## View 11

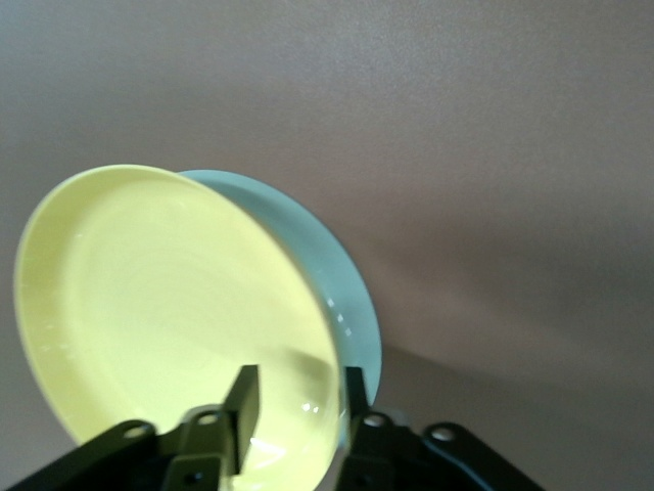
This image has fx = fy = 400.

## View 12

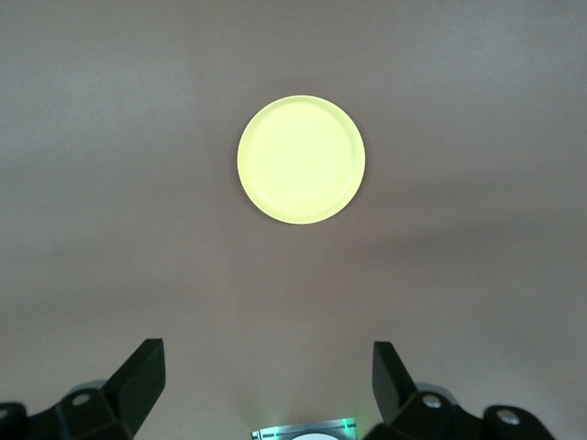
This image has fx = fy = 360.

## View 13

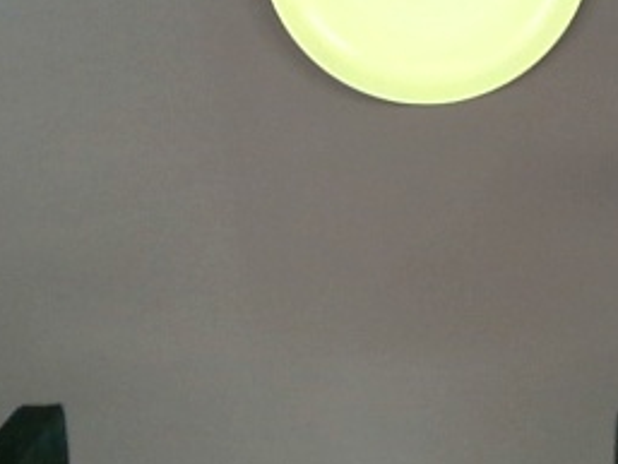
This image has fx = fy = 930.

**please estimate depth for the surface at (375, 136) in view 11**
About 16.3 cm.

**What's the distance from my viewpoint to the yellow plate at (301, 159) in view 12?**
Roughly 52.4 cm from the viewpoint.

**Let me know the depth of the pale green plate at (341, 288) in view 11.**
It's roughly 18.1 cm from the lens.

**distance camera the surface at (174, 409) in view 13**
63.6 cm, roughly.

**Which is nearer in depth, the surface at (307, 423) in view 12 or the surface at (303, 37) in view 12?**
The surface at (303, 37) in view 12 is nearer.

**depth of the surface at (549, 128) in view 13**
Close to 54.2 cm.

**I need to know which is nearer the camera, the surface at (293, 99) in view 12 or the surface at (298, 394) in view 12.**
Looks like the surface at (293, 99) in view 12.

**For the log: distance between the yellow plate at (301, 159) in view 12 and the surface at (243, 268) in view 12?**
I'd say 19.4 cm.

